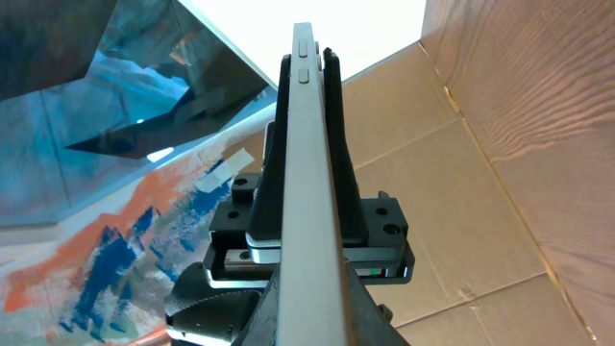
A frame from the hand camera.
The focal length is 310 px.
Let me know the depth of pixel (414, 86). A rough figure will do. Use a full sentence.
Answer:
In camera coordinates, pixel (414, 86) has a depth of 77 centimeters.
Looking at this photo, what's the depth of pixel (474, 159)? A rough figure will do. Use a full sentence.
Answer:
In this image, the depth of pixel (474, 159) is roughly 72 centimeters.
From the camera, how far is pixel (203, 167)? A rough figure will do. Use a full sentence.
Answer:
The depth of pixel (203, 167) is 88 centimeters.
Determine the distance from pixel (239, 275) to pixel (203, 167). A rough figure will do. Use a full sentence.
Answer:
The distance from pixel (239, 275) to pixel (203, 167) is 77 centimeters.
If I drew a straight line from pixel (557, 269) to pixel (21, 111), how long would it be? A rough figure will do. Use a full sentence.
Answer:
The 3D distance between pixel (557, 269) and pixel (21, 111) comes to 104 centimeters.
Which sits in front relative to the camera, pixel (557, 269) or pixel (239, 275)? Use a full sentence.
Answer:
Between pixel (239, 275) and pixel (557, 269), the nearer to the camera turns out to be pixel (239, 275).
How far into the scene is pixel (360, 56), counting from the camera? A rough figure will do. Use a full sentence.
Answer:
The depth at pixel (360, 56) is 75 centimeters.
